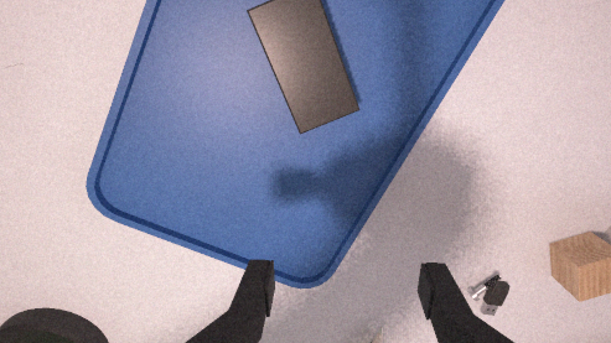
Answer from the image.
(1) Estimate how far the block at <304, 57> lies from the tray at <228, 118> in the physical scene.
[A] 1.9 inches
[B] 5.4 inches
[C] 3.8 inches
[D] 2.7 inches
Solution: D
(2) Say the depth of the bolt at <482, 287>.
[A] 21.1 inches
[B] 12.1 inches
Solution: B
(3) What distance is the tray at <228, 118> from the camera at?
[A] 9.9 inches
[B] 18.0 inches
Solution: A
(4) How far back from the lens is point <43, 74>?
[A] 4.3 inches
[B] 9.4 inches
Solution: B
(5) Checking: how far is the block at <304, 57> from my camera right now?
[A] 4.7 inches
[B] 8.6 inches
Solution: B
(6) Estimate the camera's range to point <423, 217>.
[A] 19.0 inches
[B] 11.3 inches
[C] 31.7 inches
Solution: B
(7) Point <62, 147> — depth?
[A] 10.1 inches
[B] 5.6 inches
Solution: A
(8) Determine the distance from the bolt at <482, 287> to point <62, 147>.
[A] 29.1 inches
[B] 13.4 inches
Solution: B
